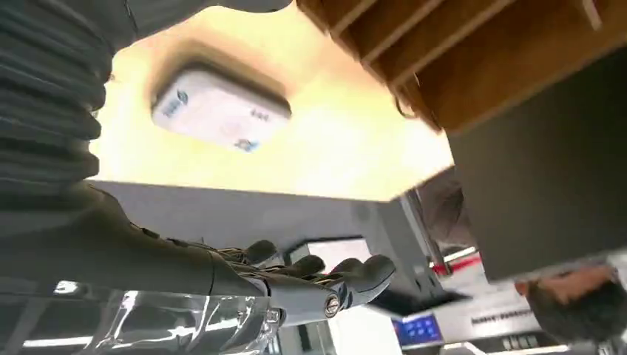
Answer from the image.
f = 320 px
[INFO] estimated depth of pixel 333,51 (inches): 12.9
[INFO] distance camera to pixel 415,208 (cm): 215.0
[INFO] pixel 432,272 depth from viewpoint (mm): 1525
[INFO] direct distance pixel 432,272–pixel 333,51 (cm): 143.5
